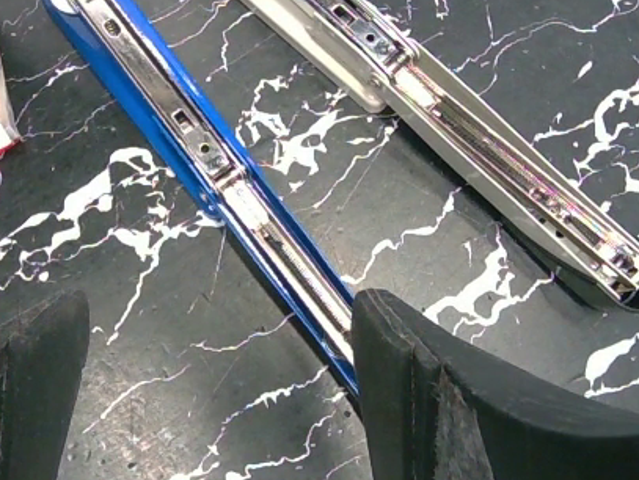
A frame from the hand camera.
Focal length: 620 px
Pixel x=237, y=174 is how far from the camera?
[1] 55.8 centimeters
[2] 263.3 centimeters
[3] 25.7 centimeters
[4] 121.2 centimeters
3

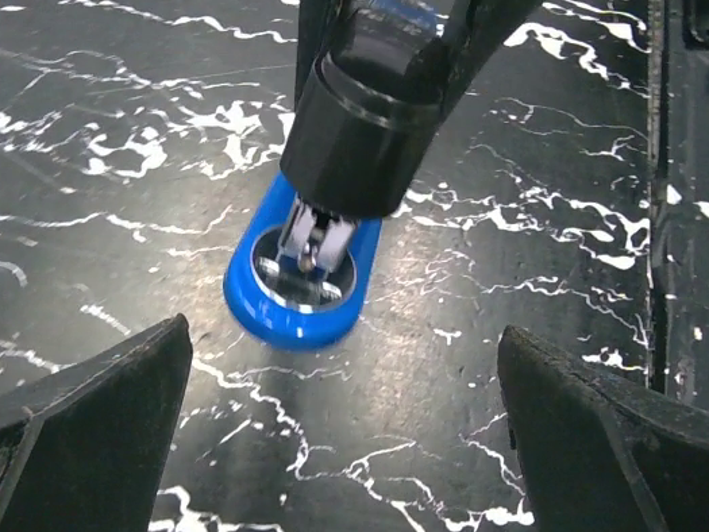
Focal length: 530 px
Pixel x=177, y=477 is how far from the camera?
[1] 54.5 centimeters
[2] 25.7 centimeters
2

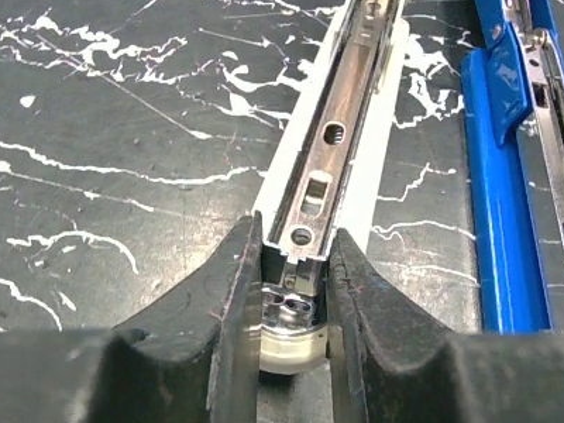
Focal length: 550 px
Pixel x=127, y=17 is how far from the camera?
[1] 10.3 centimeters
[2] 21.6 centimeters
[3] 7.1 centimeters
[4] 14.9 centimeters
2

